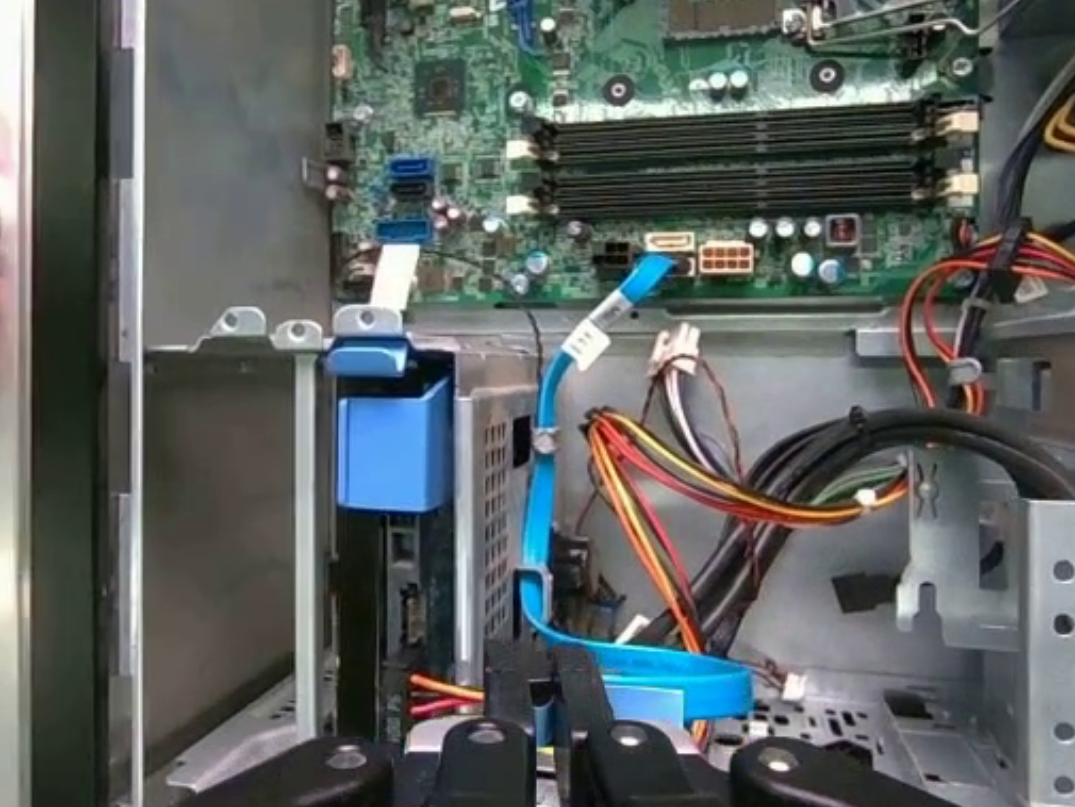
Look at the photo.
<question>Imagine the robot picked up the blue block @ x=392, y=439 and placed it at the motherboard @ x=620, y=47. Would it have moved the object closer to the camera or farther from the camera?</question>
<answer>farther</answer>
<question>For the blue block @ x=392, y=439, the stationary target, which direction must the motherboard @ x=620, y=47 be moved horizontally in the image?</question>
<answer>left</answer>
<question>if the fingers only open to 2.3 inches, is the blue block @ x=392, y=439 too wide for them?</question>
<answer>nope</answer>
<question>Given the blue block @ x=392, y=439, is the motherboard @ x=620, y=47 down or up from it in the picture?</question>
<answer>up</answer>
